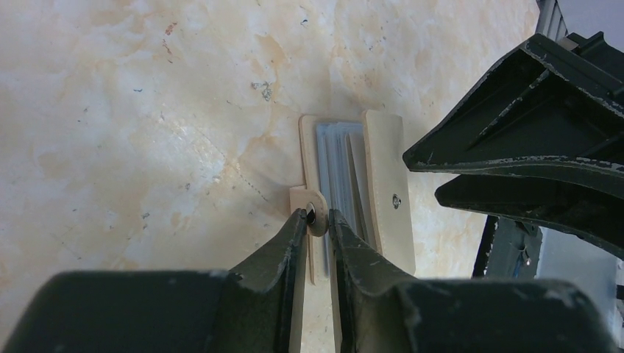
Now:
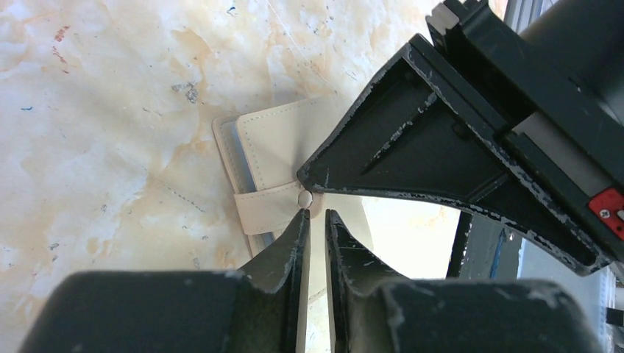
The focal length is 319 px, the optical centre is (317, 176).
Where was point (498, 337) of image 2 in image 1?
on the gripper
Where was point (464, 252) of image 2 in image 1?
[485, 271]
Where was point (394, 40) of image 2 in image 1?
[435, 64]
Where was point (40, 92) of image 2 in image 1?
[149, 77]
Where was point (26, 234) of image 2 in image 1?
[126, 202]
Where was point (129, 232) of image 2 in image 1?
[205, 211]
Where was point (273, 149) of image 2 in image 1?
moved
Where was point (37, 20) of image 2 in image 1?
[154, 15]
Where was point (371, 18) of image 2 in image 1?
[417, 41]
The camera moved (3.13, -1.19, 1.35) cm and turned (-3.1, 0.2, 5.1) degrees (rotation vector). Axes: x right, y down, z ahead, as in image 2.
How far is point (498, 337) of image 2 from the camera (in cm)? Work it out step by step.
In image 1: it moves with the camera, so can't triangulate
Estimated depth ≈ 3.0 cm
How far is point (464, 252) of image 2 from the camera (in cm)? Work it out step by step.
In image 1: (485, 271)
Lens distortion: small
Corrected for the turn = (485, 271) rotated by (3.1, -0.2, -5.1) degrees = (488, 237)
Shift in x = 488 − 464 = 24 px
Pixels from centre = 488 − 317 = 171 px
Depth = (focal length × move right − pixels from centre × move ahead) / shift = (319 × 3.13 − 171 × 1.35) / 24 = (998.47 − 230.85) / 24 = 767.62 / 24 = 32.0 cm
